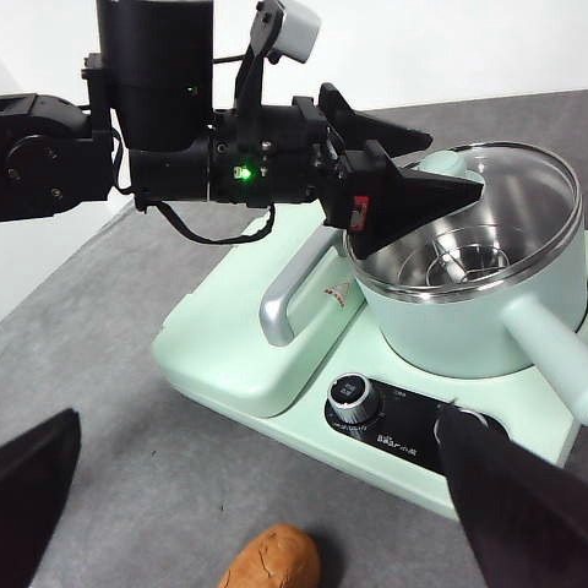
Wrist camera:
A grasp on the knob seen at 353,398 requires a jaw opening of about 1.5 inches.
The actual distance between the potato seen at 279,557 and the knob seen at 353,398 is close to 4.6 inches.
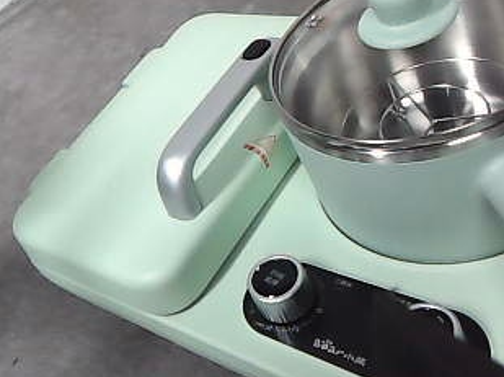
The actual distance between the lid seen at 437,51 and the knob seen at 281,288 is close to 5.9 inches.
